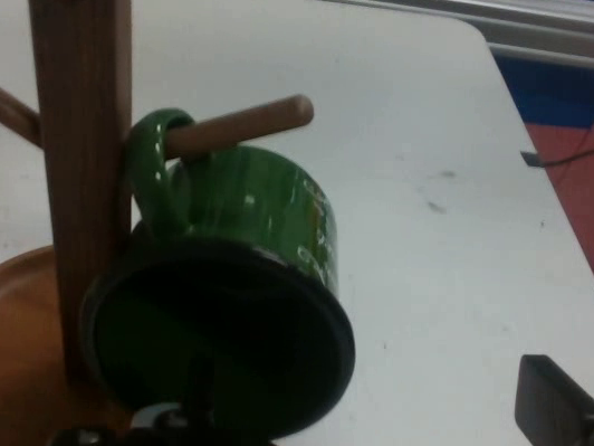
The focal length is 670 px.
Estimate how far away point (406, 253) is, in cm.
42.5
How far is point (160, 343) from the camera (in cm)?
27.7
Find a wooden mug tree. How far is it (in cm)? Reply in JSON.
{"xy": [2, 381], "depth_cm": 30.6}
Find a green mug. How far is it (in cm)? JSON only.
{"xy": [223, 278], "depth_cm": 30.6}
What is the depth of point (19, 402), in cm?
30.0
